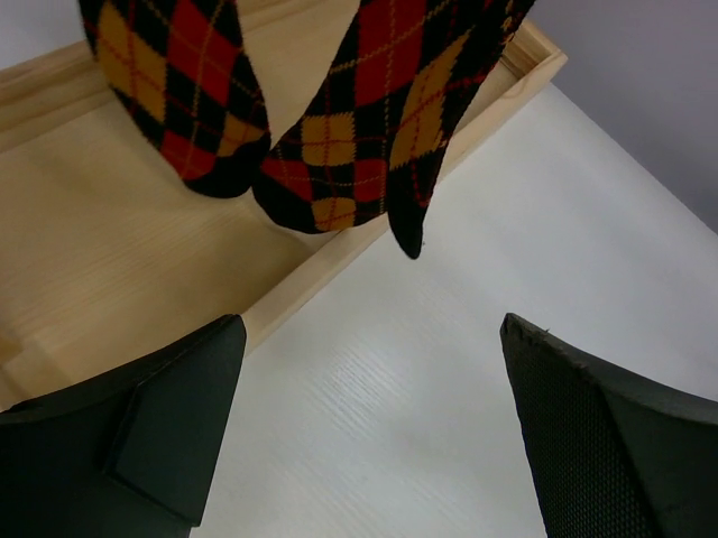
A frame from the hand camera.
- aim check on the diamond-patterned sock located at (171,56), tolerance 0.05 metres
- no
